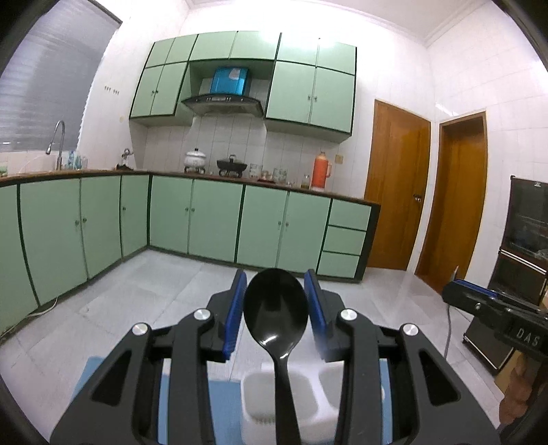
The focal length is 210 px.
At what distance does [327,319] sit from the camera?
0.077 meters

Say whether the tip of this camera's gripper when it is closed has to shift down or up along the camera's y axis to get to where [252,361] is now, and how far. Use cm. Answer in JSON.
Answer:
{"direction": "down", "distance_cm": 61.2}

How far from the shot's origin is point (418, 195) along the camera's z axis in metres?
2.199

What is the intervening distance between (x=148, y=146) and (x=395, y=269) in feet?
11.605

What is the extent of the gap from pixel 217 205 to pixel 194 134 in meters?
1.054

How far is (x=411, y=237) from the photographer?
2318 mm

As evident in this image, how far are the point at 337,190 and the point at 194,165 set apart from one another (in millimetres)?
1514

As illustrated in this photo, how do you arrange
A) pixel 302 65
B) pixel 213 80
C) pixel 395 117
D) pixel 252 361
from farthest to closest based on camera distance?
pixel 395 117, pixel 213 80, pixel 302 65, pixel 252 361

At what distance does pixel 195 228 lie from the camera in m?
1.804

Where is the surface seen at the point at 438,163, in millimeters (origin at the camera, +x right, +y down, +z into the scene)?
(2033, -763, 1966)

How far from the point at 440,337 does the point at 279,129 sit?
2344mm

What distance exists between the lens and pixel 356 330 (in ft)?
0.219

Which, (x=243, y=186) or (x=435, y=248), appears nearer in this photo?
(x=243, y=186)

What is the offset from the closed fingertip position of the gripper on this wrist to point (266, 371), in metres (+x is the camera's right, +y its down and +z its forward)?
(-0.009, 0.120, 0.054)

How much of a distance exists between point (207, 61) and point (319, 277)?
239.9 centimetres

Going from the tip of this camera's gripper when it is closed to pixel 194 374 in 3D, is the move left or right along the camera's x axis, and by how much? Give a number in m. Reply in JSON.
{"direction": "left", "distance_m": 0.024}

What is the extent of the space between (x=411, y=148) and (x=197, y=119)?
102.10 inches

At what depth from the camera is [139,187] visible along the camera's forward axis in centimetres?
156.9

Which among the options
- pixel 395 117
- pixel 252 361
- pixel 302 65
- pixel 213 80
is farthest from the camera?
pixel 395 117

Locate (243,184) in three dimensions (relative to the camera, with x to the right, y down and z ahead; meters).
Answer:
(-0.263, -0.335, 1.707)

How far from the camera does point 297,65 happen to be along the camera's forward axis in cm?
154.4

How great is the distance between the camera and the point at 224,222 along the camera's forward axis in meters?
1.783

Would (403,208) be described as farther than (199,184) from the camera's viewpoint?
Yes

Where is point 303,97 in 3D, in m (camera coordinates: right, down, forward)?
(0.245, -1.135, 1.614)

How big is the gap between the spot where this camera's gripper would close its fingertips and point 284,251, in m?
1.695

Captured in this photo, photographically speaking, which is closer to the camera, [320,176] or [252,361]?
[252,361]

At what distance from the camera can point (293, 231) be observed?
177.1cm
